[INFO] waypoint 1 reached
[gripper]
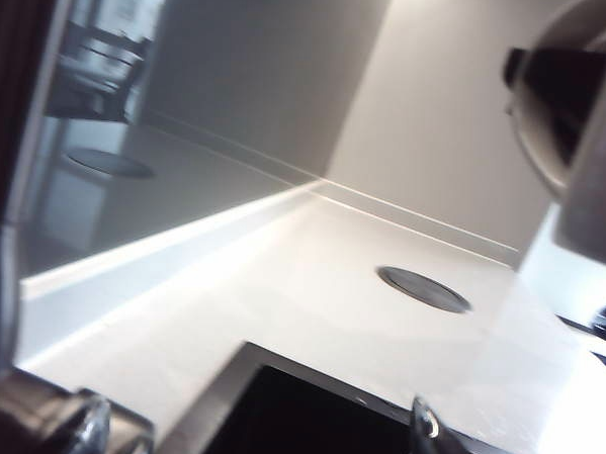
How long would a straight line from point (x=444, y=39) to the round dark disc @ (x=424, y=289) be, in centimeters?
72.0
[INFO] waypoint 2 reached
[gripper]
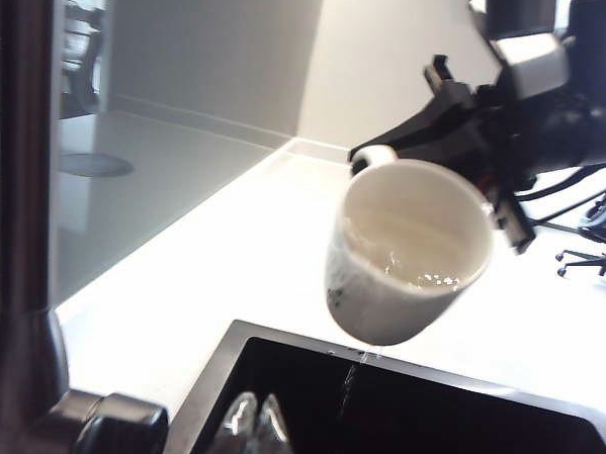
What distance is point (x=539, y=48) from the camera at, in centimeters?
29.3
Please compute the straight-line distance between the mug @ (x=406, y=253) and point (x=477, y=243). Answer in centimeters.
3.9
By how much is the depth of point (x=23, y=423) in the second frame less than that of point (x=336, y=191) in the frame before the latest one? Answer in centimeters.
104.9
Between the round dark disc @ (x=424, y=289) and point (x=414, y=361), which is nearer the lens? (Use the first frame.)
point (x=414, y=361)
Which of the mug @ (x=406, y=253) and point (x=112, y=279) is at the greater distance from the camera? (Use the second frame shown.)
point (x=112, y=279)
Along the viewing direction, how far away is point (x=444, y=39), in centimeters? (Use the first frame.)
116.2
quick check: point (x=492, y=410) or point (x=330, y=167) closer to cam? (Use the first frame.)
point (x=492, y=410)
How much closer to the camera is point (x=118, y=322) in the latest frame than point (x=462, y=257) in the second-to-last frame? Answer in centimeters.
67.5
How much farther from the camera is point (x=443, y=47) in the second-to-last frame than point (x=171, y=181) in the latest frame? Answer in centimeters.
59.6
